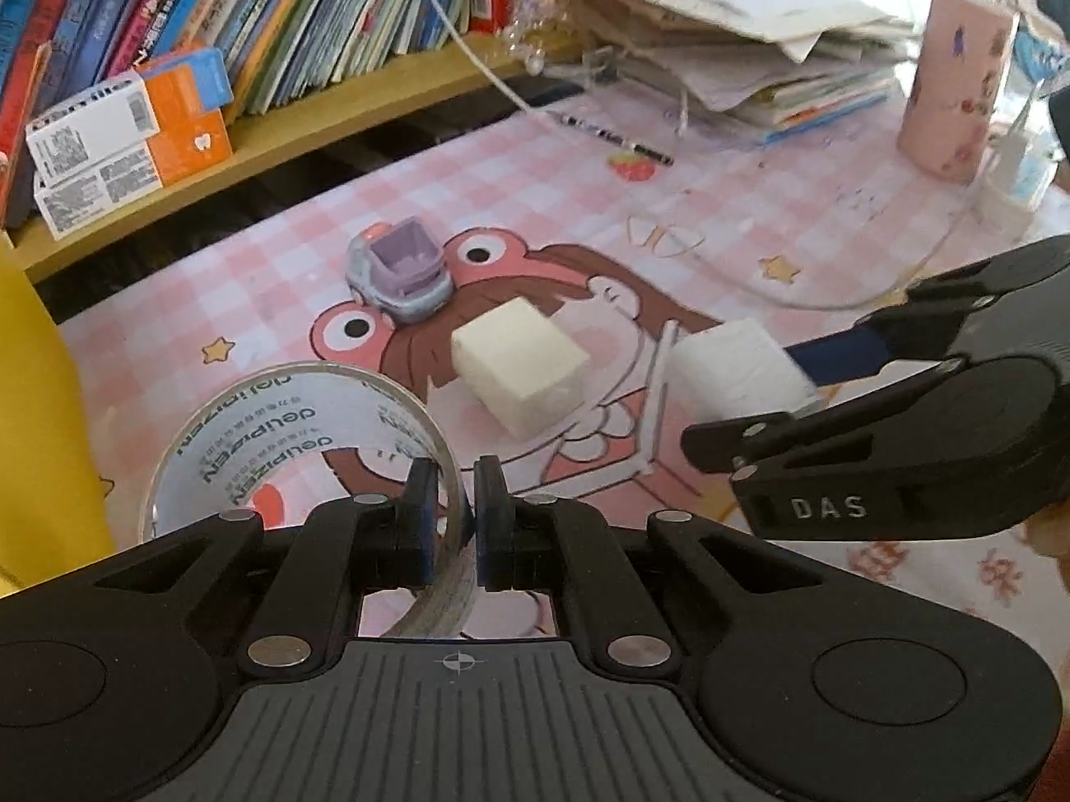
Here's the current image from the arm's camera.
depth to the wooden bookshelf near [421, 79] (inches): 19.0
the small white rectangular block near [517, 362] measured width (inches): 2.4
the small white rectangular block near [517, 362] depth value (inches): 10.3
